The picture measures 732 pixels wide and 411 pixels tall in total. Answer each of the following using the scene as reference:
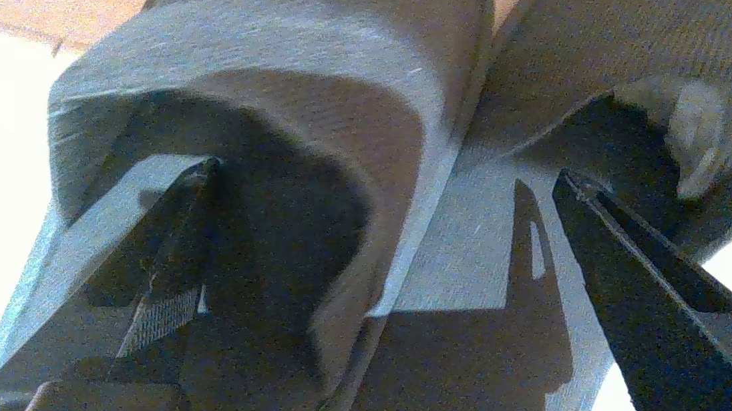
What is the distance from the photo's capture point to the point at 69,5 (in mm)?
143

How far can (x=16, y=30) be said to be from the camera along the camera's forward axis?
138mm

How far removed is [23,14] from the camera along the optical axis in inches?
5.47

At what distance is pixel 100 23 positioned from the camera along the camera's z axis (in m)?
0.14

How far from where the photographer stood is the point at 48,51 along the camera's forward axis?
13.9 centimetres
